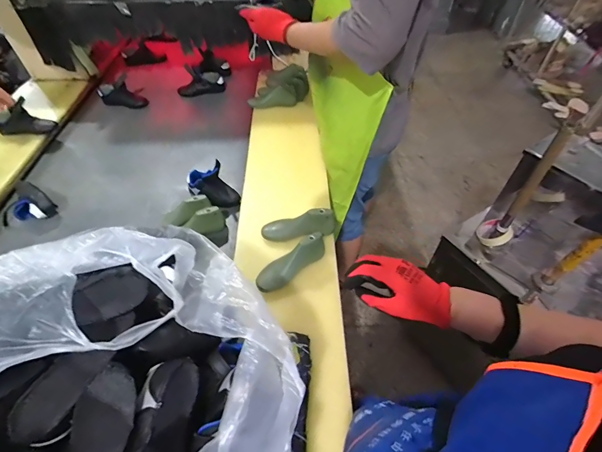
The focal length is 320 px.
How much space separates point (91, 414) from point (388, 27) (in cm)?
81.1

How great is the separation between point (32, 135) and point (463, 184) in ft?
7.903

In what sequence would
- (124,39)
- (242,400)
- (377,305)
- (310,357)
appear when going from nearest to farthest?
1. (242,400)
2. (377,305)
3. (310,357)
4. (124,39)

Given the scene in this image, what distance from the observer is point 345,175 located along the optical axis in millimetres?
1057

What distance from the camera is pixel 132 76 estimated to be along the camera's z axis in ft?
4.614

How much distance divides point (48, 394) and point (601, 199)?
115.5cm

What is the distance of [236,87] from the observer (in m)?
1.561

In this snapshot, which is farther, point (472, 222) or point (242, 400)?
point (472, 222)

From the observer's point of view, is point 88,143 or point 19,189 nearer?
point 19,189

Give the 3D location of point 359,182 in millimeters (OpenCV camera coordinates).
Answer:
(199, -148, 1101)

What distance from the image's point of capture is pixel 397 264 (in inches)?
18.72

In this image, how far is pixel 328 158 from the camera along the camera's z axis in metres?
1.030

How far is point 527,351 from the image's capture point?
0.416 meters

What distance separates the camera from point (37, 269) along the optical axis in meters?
0.417

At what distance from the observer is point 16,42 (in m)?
1.334

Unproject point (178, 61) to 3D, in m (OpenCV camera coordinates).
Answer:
(-0.656, -0.881, 1.739)

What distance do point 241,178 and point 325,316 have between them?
0.540 metres

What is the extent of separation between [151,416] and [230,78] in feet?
4.942

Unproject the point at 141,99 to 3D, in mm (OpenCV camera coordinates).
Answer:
(-708, -561, 1441)

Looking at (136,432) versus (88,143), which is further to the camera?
(88,143)

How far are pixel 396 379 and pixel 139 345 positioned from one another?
1.225 meters

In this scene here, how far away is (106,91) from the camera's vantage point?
140.3 cm

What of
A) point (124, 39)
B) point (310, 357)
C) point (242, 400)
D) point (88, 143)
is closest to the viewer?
point (242, 400)
